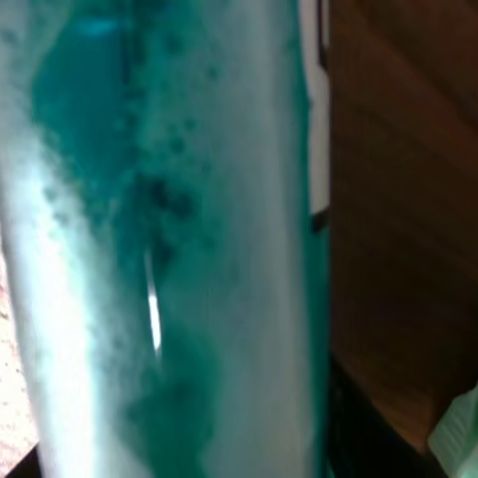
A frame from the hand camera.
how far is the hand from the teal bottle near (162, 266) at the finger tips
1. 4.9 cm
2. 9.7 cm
1
